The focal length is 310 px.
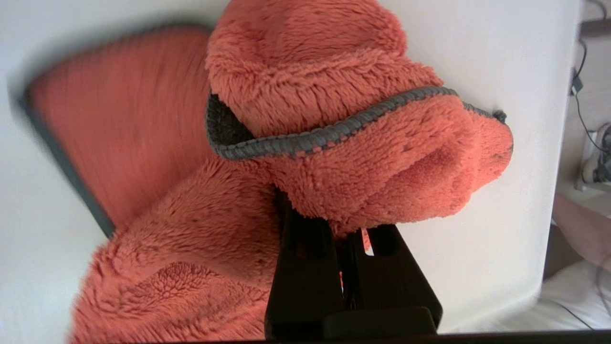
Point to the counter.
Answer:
(500,215)

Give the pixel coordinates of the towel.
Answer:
(344, 157)

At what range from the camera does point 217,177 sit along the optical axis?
0.366ft
